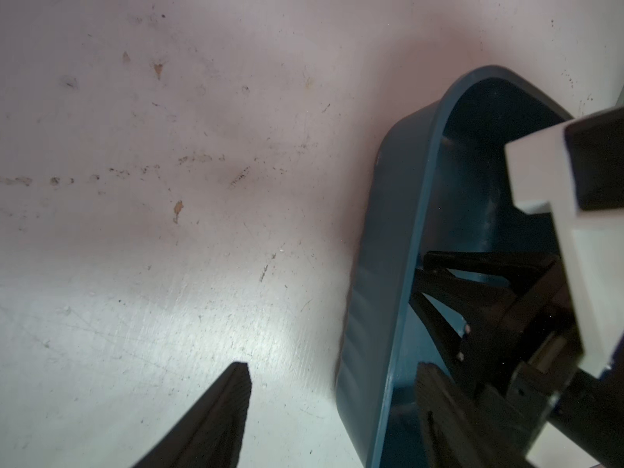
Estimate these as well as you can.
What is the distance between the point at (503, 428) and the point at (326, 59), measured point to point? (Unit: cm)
21 cm
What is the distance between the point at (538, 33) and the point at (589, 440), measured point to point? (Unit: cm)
30 cm
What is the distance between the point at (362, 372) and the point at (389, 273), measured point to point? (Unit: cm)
6 cm
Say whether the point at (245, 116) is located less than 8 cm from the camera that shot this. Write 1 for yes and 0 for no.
0
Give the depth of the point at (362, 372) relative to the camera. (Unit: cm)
15 cm
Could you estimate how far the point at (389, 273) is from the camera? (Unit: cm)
14 cm
